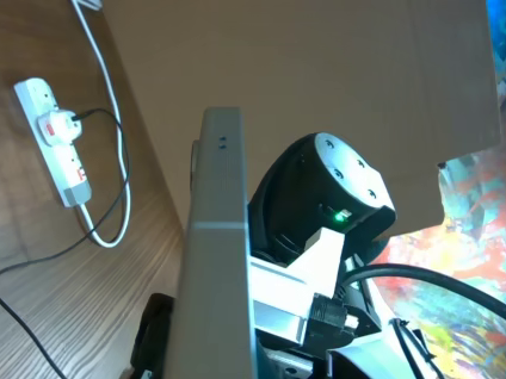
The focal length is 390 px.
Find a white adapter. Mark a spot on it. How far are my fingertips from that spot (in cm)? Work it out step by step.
Where the fingertips would meet: pixel (215, 352), depth ≈ 9.5 cm
White adapter: pixel (44, 115), depth ≈ 56.8 cm
Forward = object depth − fingertip depth = 56.8 − 9.5 = 47.3 cm
Right of the fingertips ≈ -25.6 cm
Down from the fingertips ≈ -18.3 cm
Straight-line distance = √(forward² + right² + down²) = √(47.3² + (-25.6)² + (-18.3)²) = 56.8 cm
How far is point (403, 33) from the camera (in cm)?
81.3
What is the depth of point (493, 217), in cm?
230.0
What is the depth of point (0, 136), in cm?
52.7
